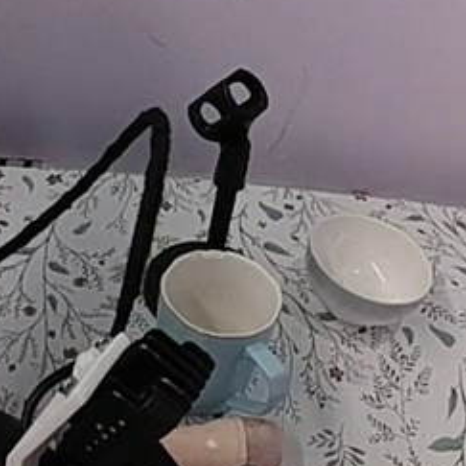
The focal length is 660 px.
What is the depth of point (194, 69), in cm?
70.1
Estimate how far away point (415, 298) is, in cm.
55.2
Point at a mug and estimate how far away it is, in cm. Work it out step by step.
Location: (219, 302)
Edges: (215, 249), (227, 411)
Size in pixels = √((227 - 215)² + (411 - 249)²) = 162 px
Real size ≈ 11.8 cm
Distance = focal length · real size / size in pixels = 660 · 11.8 / 162 = 48.1 cm
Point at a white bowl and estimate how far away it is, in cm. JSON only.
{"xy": [348, 256], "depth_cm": 61.9}
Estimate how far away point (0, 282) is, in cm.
54.7
